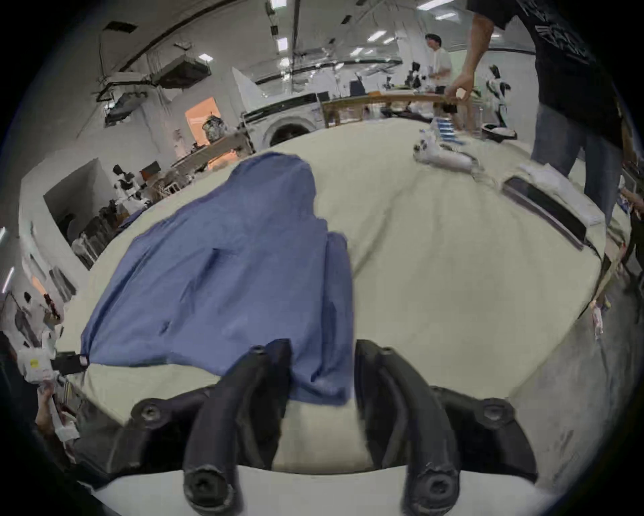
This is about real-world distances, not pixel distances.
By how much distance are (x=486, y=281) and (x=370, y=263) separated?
0.368ft

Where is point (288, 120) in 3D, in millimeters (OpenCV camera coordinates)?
(-255, -1042, 1193)

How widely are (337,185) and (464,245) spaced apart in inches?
8.75

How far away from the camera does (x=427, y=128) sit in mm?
582

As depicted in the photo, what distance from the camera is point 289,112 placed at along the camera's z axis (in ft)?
3.768

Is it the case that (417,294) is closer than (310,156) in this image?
Yes

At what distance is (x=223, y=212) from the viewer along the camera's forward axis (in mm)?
346

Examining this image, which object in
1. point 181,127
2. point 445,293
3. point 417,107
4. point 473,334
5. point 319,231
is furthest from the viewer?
point 181,127

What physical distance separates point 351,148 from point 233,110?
6343 mm

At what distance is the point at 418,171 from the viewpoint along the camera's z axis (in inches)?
11.20

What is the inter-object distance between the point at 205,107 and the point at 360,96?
19.484ft

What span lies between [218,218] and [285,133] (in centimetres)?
131.4

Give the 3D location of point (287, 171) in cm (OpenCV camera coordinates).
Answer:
(-7.6, -19.2, 39.4)

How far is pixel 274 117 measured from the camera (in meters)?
1.150

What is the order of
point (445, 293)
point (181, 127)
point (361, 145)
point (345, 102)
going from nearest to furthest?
1. point (445, 293)
2. point (361, 145)
3. point (345, 102)
4. point (181, 127)

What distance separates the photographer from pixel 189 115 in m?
3.960

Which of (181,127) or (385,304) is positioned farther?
(181,127)

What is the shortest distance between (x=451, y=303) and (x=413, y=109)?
14.823 ft

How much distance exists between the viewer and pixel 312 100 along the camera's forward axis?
111.4cm

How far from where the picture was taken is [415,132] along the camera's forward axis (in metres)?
0.522

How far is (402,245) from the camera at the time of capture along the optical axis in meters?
0.181

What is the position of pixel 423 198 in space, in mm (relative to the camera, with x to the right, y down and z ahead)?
(137, -81, 226)

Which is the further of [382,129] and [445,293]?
[382,129]
